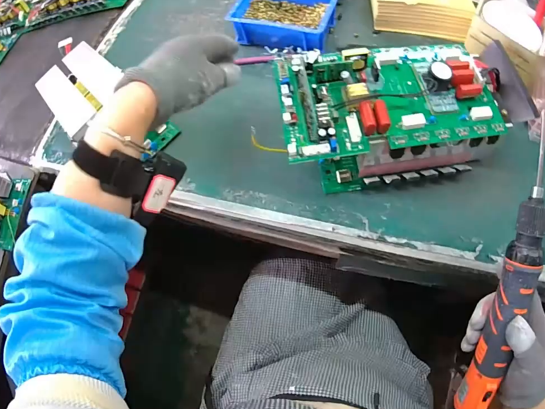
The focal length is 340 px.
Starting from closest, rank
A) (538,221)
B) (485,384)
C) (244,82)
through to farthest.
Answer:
(538,221), (485,384), (244,82)

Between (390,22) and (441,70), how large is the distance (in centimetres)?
22.2

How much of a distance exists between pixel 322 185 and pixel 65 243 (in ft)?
0.914

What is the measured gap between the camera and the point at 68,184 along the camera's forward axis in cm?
25.0

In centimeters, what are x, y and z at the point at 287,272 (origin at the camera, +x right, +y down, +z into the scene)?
(2.4, 10.7, 53.2)

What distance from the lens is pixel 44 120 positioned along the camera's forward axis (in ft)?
1.659

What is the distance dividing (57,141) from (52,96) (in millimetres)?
109

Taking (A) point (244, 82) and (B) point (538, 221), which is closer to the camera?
(B) point (538, 221)

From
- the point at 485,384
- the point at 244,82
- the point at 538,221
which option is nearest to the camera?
the point at 538,221

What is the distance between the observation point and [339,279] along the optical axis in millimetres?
549

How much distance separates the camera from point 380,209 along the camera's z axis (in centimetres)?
37.5

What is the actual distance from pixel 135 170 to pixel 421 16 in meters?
0.446

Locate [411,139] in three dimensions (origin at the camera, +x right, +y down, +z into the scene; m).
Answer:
(0.129, -0.059, 0.296)

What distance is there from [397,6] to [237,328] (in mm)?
553

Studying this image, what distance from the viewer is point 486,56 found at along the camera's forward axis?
0.317 m

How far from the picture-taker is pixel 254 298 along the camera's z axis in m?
0.532

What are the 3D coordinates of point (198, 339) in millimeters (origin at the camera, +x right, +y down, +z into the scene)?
(-255, 469, 1109)

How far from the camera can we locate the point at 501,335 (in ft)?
0.799

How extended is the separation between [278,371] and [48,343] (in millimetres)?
314

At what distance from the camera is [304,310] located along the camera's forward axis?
0.509m

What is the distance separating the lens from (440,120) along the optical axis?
29.7 cm

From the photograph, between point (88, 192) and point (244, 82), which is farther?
point (244, 82)
